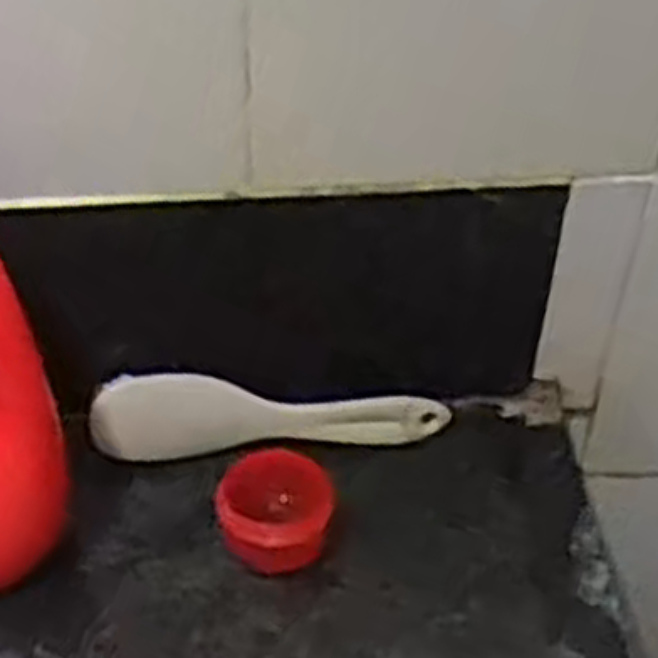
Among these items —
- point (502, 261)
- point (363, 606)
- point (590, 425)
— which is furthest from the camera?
point (590, 425)

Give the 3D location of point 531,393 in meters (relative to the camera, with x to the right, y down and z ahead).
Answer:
(0.115, 0.038, 0.717)

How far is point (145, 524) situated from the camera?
0.638m

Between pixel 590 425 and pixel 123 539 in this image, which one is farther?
pixel 590 425

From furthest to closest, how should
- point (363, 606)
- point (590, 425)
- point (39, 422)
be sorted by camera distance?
point (590, 425), point (363, 606), point (39, 422)

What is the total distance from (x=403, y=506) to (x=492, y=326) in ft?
0.387

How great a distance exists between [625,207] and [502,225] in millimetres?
65

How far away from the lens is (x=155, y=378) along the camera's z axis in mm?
660

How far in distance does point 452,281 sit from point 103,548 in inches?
9.31

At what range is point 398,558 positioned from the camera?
623mm

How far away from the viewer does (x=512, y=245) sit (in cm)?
66.2

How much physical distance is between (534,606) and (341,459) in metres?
0.130

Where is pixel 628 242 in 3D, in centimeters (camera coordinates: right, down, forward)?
(15.9, -4.5, 68.4)

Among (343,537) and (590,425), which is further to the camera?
(590,425)

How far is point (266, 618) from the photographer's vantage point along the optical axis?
1.941 ft

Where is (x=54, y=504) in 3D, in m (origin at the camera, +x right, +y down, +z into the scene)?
(-0.128, 0.082, 0.559)

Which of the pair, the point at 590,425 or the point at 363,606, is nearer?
the point at 363,606

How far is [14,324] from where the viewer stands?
1.698 ft

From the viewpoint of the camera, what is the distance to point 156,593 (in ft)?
1.972

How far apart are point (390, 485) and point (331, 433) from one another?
1.85 inches

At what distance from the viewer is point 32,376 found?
1.733 feet

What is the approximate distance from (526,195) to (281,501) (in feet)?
0.646

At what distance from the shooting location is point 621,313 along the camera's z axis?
0.727 meters
